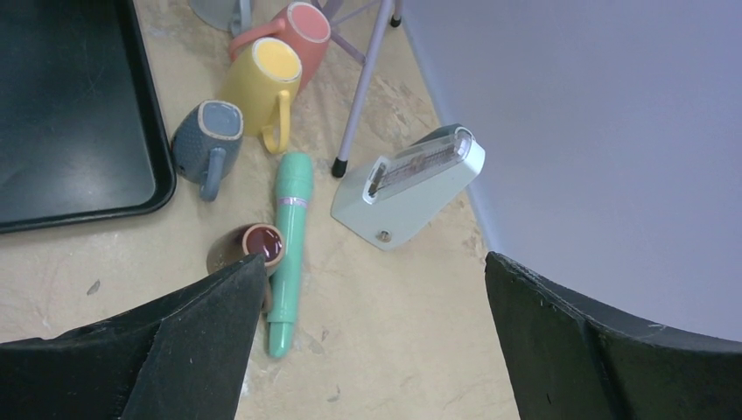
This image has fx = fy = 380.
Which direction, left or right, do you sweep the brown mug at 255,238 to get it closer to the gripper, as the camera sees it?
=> Right
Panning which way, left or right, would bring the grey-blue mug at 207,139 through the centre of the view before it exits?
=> Left
